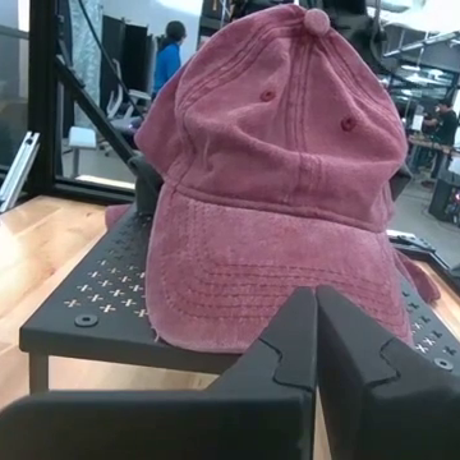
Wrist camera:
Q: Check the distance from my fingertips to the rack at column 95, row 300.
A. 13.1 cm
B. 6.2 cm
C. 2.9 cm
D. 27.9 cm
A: A. 13.1 cm
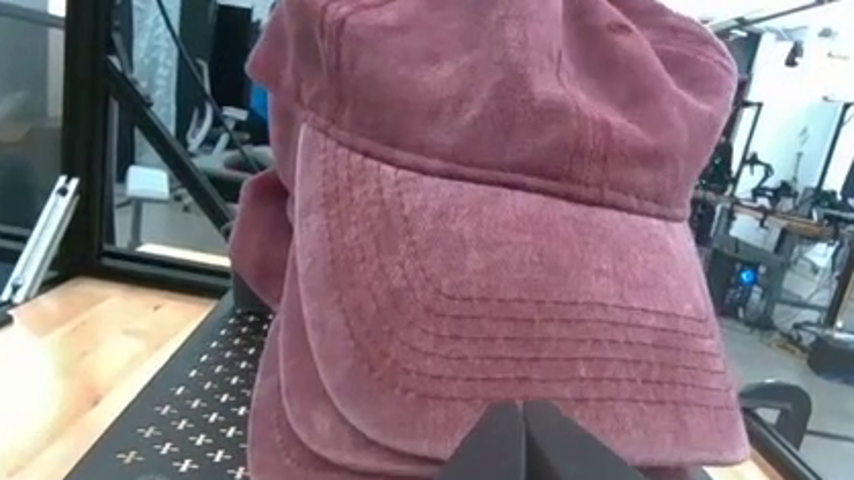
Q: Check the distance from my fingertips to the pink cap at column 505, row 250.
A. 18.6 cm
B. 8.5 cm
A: B. 8.5 cm
